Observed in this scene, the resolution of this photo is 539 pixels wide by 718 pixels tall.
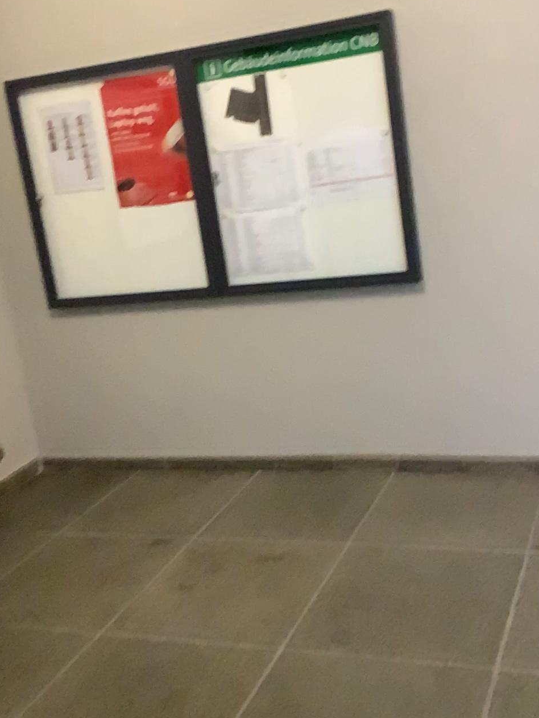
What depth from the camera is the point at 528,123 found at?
3498 mm

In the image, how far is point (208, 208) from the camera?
4.12 meters

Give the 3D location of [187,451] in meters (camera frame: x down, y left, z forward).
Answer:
(0.46, 0.41, 4.55)

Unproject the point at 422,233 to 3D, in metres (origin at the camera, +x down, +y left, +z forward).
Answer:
(-0.53, -0.65, 3.79)

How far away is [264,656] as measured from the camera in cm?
288

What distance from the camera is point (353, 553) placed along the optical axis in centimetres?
343

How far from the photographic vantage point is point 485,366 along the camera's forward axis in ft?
12.6

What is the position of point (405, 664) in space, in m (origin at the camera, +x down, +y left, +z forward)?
(0.90, -0.40, 2.71)

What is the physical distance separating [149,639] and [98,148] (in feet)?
7.63

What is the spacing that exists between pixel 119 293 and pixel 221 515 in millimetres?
1230

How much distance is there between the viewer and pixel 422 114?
3649 mm

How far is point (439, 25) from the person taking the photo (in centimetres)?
352

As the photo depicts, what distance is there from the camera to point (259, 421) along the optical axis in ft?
14.3

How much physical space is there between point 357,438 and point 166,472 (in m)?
0.99

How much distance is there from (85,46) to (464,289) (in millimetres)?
2077

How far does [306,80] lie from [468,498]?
188 centimetres

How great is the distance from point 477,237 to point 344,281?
2.03 feet

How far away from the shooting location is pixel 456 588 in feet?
10.1
